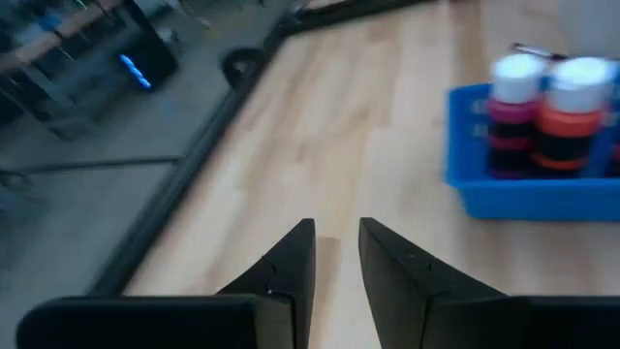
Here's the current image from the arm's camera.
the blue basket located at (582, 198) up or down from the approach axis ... down
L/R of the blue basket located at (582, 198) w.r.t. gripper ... right
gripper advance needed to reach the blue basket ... 8.0 cm
